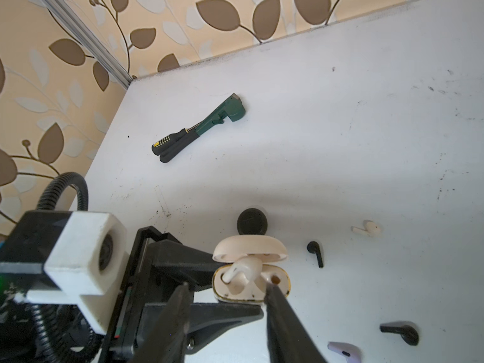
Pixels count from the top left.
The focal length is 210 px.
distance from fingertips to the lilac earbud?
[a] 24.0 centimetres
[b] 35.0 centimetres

a

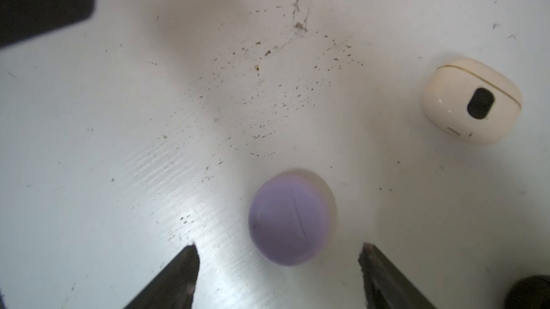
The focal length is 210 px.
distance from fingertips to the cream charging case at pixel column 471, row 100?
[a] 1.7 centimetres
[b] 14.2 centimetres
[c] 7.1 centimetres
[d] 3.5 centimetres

b

